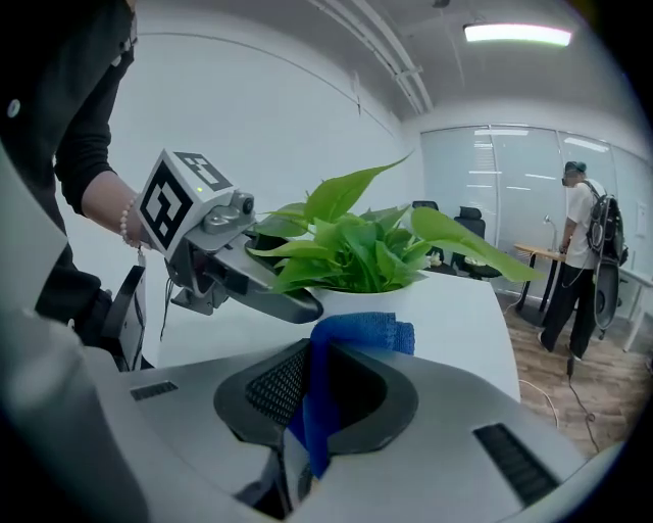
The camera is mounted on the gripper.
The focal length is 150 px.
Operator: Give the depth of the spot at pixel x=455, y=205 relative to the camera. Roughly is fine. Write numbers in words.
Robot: one hundred seventy-seven centimetres
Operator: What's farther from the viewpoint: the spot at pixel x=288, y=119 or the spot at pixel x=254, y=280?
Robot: the spot at pixel x=288, y=119
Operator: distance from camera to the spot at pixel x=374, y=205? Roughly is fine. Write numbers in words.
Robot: one hundred forty-nine centimetres
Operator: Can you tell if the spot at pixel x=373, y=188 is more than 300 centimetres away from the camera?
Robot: no
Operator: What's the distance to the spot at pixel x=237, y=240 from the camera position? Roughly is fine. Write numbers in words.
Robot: thirteen centimetres
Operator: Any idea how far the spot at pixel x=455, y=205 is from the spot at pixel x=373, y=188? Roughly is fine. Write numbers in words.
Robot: one hundred forty-two centimetres
